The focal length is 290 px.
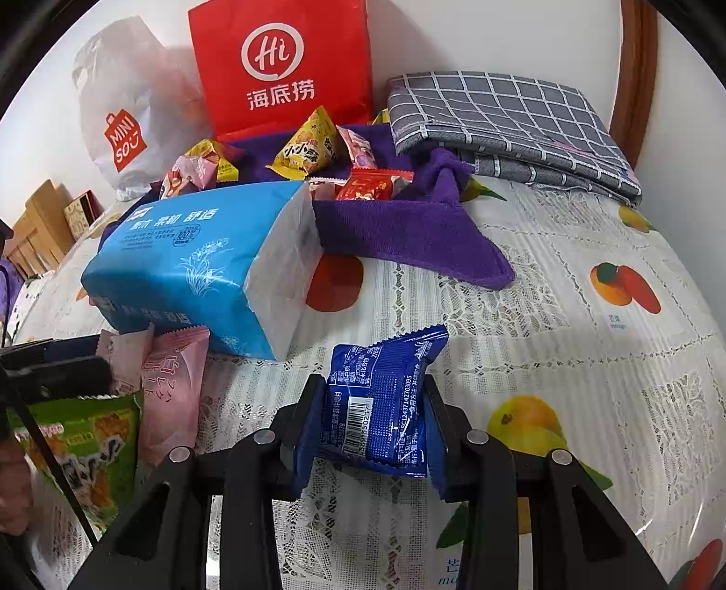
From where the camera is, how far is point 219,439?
110mm

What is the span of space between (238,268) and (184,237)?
45 millimetres

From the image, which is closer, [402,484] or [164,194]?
[402,484]

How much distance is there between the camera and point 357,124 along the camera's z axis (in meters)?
0.309

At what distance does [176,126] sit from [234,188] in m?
0.311

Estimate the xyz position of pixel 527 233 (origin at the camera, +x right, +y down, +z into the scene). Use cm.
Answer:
(13.0, -5.0, 19.8)

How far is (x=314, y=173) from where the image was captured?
0.266 metres

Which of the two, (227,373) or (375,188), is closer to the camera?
(227,373)

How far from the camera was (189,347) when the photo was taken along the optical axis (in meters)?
0.120

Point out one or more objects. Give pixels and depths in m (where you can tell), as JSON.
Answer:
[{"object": "blue packet", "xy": [381, 402], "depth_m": 0.098}, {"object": "purple towel", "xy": [412, 234], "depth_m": 0.168}, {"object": "blue tissue pack", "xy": [191, 267], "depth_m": 0.107}, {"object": "fruit-print tablecloth", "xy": [575, 327], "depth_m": 0.135}, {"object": "red bag", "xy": [280, 61]}]

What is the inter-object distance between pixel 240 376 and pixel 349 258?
0.326 ft

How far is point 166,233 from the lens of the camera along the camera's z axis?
0.414ft

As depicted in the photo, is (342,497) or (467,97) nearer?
(342,497)

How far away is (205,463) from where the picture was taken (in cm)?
6.5

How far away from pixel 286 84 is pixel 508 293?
0.345 m

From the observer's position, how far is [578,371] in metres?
0.117

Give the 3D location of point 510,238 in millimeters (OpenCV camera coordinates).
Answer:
(111, -44, 194)

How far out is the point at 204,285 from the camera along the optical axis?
0.105 meters
